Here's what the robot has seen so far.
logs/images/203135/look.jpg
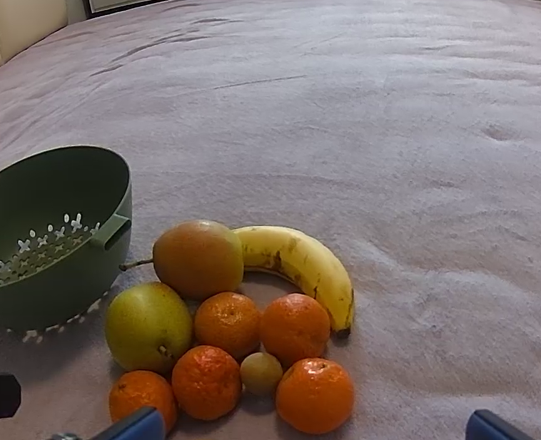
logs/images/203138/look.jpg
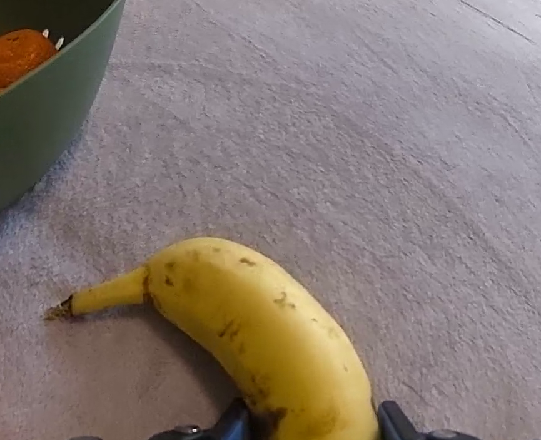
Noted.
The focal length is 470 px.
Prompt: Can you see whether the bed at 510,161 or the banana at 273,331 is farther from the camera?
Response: the bed

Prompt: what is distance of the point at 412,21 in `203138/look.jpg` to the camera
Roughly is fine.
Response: 36 cm

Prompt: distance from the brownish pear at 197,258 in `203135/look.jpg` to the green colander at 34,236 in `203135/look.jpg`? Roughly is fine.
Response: 24 cm

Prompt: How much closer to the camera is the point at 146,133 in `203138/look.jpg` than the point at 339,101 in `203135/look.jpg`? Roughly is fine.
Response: 42 cm

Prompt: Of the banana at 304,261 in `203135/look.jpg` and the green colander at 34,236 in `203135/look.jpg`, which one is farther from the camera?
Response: the green colander

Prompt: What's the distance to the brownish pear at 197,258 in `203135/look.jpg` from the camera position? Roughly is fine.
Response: 32 cm

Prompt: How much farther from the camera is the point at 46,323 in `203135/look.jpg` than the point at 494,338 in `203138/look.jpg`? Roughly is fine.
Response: 15 cm

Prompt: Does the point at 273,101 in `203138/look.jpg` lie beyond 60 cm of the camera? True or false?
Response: false

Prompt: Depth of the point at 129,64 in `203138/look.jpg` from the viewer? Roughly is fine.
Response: 26 cm

